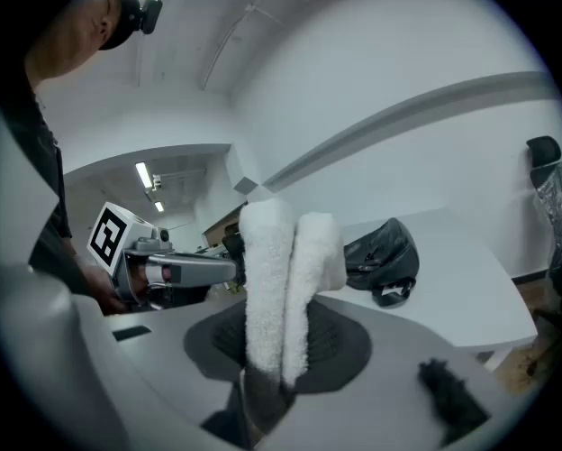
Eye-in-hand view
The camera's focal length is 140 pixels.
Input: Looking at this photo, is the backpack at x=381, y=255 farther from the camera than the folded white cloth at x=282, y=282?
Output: Yes.
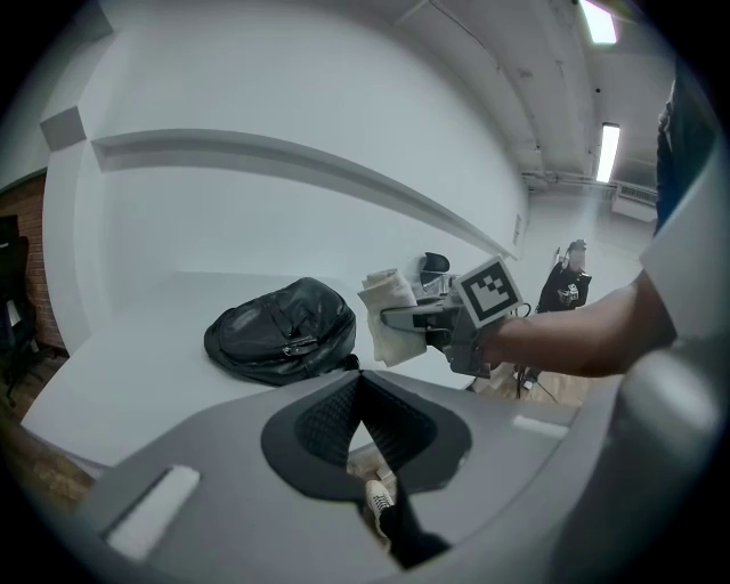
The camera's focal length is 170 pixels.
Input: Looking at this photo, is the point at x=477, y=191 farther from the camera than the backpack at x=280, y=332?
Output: Yes.
